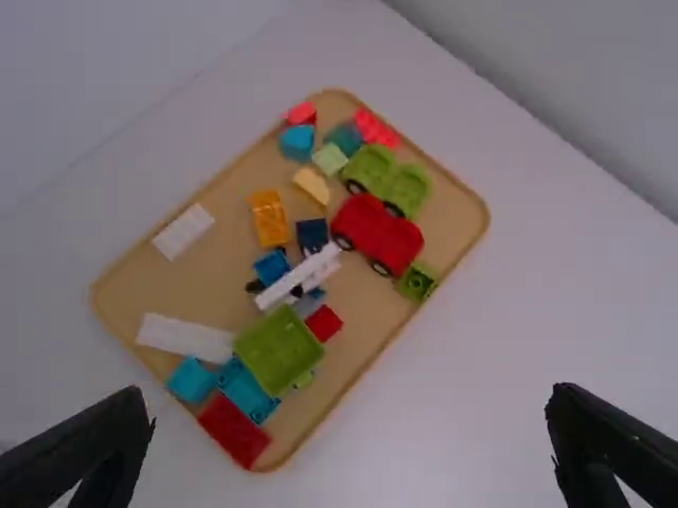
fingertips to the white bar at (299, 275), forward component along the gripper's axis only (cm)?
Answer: Around 28.3 centimetres to go.
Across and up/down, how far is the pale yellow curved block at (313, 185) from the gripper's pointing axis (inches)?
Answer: Move 1.5 inches to the left and 2.1 inches down.
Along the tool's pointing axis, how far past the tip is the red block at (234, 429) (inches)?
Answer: Roughly 7.7 inches ahead of the tips.
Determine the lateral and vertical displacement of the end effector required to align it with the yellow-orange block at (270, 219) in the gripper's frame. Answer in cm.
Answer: The alignment correction needed for the yellow-orange block at (270, 219) in the gripper's own frame is 8.2 centimetres to the left and 8.3 centimetres down.
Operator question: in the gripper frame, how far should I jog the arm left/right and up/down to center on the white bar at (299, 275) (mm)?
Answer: In the end effector's frame, pointing the fingers straight at the white bar at (299, 275) calls for a shift of 48 millimetres to the left and 119 millimetres down.
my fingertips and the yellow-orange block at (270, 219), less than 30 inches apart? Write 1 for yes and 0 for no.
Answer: 1
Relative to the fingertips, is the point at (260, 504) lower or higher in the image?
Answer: The point at (260, 504) is lower in the image.
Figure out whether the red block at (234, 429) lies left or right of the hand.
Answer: From what I can see, left.
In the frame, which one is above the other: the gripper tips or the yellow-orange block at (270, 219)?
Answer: In the frame, the yellow-orange block at (270, 219) is above the gripper tips.
